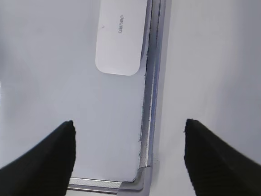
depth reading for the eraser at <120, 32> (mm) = 299
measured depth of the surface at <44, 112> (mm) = 344
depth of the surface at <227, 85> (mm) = 338
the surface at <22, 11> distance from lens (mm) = 335
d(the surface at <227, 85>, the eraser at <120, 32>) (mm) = 180
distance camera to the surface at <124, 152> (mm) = 342
